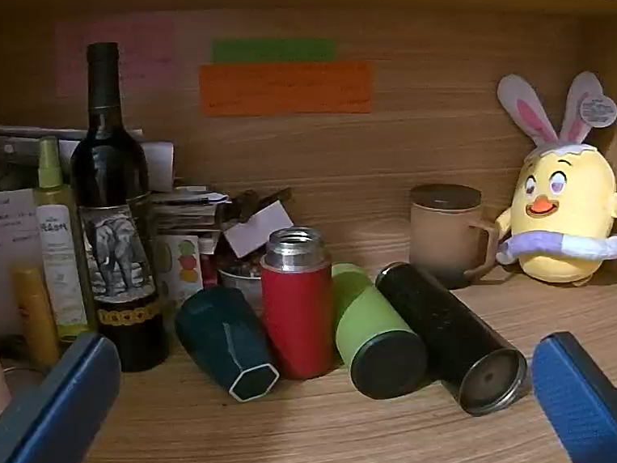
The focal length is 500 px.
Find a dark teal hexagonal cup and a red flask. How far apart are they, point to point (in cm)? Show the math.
Dark teal hexagonal cup: pixel (228, 341), depth ≈ 39.4 cm
Red flask: pixel (297, 299), depth ≈ 40.5 cm
Difference in the image plane ≈ 6.7 cm
Depth difference = 40.5 - 39.4 = 1.1 cm
Straight-line distance = sqrt(difference in the image plane^2 + depth difference^2) = sqrt(6.7^2 + 1.1^2) = 6.8 cm
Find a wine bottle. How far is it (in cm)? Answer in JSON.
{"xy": [114, 223], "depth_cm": 38.9}
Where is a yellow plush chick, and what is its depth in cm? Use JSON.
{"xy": [565, 223], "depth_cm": 54.7}
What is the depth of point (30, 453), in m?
0.066
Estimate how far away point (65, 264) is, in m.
0.415
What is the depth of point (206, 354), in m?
0.395
